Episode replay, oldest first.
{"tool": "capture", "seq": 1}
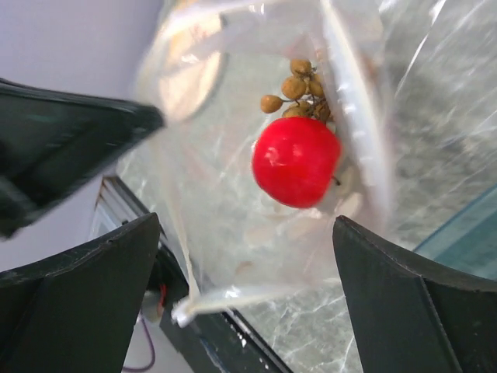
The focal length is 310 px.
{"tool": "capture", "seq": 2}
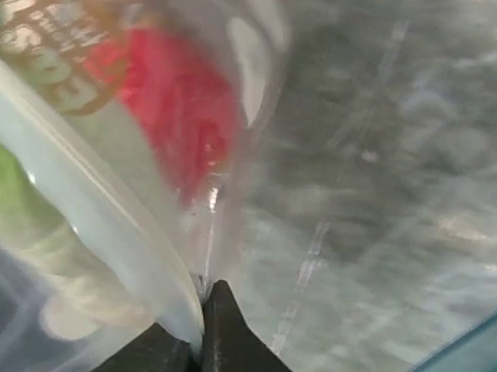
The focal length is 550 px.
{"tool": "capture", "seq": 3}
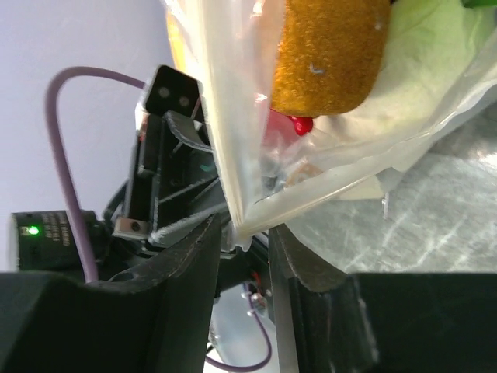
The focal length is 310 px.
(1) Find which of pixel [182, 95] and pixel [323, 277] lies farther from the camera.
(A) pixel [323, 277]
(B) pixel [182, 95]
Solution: B
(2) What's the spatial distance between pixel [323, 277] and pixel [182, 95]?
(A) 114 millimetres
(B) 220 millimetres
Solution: B
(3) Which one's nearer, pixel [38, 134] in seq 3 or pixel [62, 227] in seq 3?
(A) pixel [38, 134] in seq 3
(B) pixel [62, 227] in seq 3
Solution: B
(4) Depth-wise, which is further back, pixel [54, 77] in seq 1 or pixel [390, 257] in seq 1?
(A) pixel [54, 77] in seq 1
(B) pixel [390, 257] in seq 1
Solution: A
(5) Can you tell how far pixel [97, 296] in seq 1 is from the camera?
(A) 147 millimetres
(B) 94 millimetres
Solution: B
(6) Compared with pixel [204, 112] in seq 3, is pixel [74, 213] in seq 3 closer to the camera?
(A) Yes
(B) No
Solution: A
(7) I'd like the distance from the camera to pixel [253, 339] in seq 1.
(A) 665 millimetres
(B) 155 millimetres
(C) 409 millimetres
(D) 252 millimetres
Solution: C
